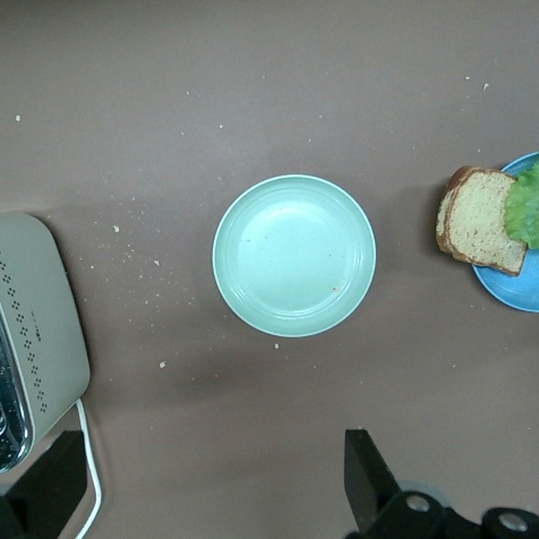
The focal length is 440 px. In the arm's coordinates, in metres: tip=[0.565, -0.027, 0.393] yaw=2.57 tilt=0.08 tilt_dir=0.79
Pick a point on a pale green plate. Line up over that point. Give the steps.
Pale green plate: pixel (292, 255)
Going straight down, the gripper lands at: (242, 269)
Error right in the image: about 0.064 m
Error up in the image: about 0.017 m
Image right, in the arm's axes = (cos(yaw), sin(yaw)) = (cos(2.57), sin(2.57)) = (-0.841, 0.541)
Image up, in the arm's axes = (-sin(yaw), cos(yaw)) = (-0.541, -0.841)
Move = error right * image right + error up * image up = 0.064 * (-0.841, 0.541) + 0.017 * (-0.541, -0.841) = (-0.063, 0.020) m
Goal = tip + move = (0.565, -0.027) + (-0.063, 0.020) = (0.502, -0.007) m
Distance to move = sqrt((-0.063)^2 + 0.020^2) = 0.066 m
Lined up already (within 0.02 m)? 0.066 >= 0.02, so no
